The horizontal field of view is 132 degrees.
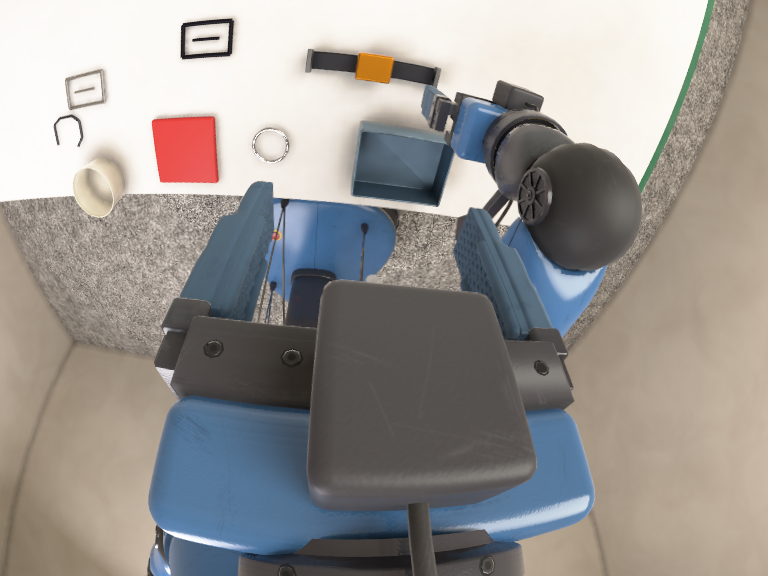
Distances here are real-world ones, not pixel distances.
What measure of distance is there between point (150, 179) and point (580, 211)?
58.9 cm

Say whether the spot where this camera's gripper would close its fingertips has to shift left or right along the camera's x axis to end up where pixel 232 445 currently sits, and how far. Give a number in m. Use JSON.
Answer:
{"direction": "left", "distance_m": 0.021}

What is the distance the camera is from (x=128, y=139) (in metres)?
0.386

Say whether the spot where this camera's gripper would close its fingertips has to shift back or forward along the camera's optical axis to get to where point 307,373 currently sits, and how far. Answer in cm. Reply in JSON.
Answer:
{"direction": "back", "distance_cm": 8.8}

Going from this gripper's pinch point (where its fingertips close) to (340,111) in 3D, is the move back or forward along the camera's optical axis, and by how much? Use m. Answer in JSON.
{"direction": "forward", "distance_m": 0.259}

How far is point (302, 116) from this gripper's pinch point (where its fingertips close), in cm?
34.7

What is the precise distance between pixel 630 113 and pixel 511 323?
0.577m

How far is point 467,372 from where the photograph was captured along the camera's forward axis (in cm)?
4.7

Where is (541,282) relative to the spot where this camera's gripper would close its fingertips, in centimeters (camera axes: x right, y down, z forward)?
(9.6, 3.0, 2.0)

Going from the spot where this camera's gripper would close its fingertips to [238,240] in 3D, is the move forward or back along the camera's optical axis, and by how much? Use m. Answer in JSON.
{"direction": "back", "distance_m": 0.048}

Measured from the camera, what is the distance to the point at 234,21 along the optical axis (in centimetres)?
30.4

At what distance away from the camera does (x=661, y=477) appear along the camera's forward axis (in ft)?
3.981

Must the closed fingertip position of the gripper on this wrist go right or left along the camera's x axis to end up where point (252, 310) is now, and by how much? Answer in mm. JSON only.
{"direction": "left", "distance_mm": 42}

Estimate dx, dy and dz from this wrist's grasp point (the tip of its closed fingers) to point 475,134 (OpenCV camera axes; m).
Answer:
(0.078, -0.086, 0.080)

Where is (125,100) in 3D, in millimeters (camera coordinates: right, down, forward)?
(-393, -285, 342)

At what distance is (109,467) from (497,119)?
8.080ft

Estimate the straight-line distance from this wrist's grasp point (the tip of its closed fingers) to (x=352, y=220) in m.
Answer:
0.966

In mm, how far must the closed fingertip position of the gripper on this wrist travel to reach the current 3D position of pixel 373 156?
347

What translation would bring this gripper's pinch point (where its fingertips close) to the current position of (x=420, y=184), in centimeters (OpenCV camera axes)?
(6.3, -12.7, 34.5)

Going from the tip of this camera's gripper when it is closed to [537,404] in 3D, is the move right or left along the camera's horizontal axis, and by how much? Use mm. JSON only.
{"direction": "right", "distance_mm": 43}
